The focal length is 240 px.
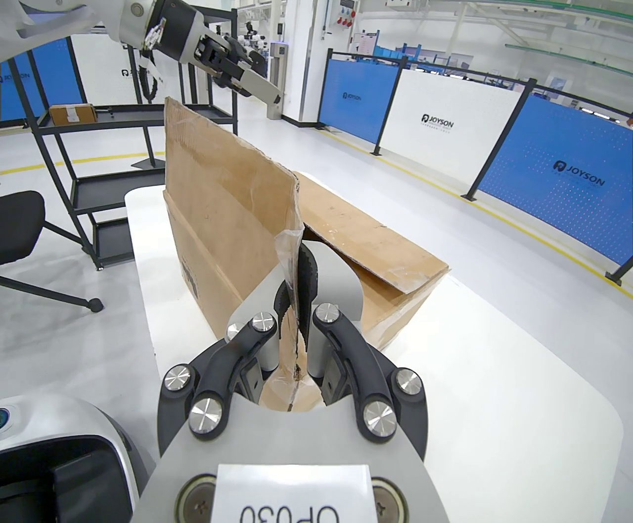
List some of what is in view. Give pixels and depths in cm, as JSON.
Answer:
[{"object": "brown cardboard box", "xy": [360, 238], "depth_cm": 29.5}]

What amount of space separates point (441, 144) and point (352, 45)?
2.423 meters

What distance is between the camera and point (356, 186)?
2376mm

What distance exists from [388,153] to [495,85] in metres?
1.383

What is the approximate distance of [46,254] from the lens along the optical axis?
1.248 metres

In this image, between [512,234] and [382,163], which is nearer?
[512,234]

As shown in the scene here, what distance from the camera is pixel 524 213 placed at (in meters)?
2.170

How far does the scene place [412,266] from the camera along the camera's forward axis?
0.263 m

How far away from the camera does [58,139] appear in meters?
1.057

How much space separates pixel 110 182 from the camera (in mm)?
1254

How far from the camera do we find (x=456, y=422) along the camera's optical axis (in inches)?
11.77

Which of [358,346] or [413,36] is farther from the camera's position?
[413,36]

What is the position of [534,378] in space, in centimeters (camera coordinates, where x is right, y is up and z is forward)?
(39.8, -19.7, 35.6)

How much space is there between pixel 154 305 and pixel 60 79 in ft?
13.205

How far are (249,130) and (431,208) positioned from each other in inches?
103.41

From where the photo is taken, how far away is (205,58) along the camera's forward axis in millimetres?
248

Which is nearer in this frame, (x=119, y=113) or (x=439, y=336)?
(x=439, y=336)

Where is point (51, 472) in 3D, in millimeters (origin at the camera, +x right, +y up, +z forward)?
(-523, -455, 462)
